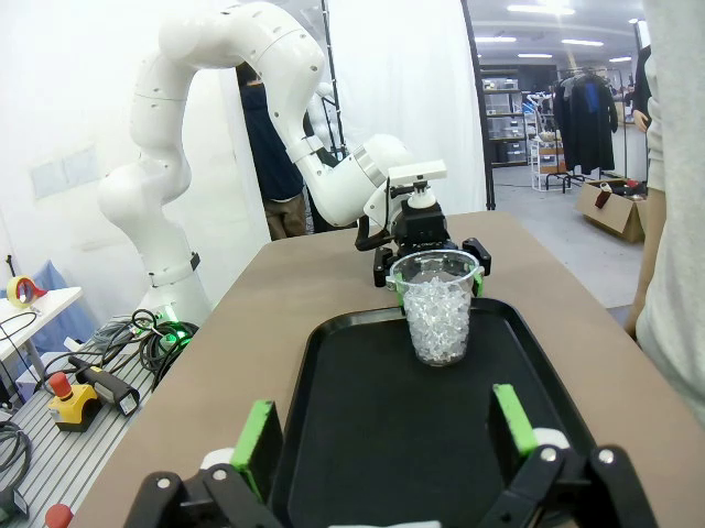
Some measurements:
Operator: If the gripper fingers can only open to 50 millimeters, is the cup too wide to fit between them?
A: Yes B: No
Robot: A: Yes
Operator: As the camera sees it, how much left or right, up or down, and forward or back does the tray @ (388, 446) need to travel to get to the cup @ (438, 312)?
A: 54 millimeters to the right, then 114 millimeters down, then 57 millimeters forward B: 54 millimeters to the left, then 114 millimeters up, then 57 millimeters forward C: 54 millimeters to the left, then 114 millimeters down, then 57 millimeters forward D: 54 millimeters to the right, then 114 millimeters up, then 57 millimeters forward
Robot: D: 54 millimeters to the right, then 114 millimeters up, then 57 millimeters forward
